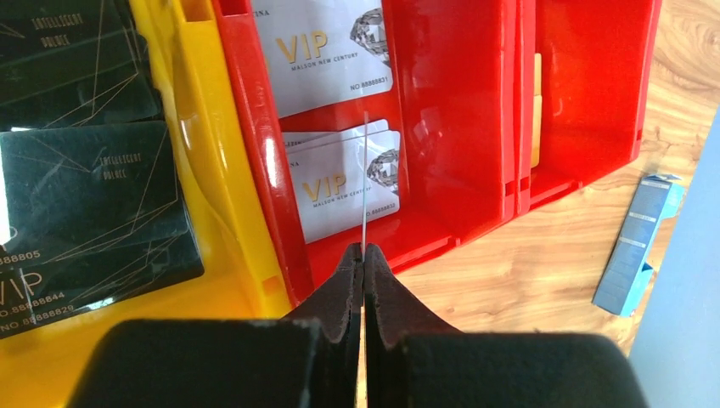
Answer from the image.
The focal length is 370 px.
1. What's the distance to pixel (x=197, y=300) from the camera position?
182mm.
2. the depth at the yellow bin @ (x=212, y=170)?
115mm.
3. farther from camera: pixel (x=116, y=283) or pixel (x=123, y=31)?
Pixel (x=116, y=283).
4. Let me know the depth of pixel (x=306, y=42).
183mm.
5. How far are the yellow bin @ (x=212, y=170) and pixel (x=197, y=300) from each other?
95mm.
